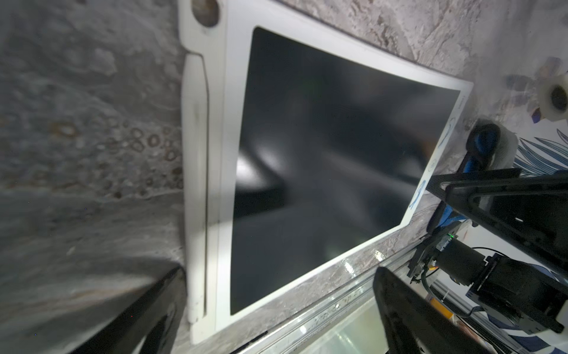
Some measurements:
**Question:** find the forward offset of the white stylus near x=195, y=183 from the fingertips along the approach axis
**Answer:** 0.7 centimeters in the pointing direction.

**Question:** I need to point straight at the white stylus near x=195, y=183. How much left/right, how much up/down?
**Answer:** Just 3.4 centimeters to the left and 4.7 centimeters up.

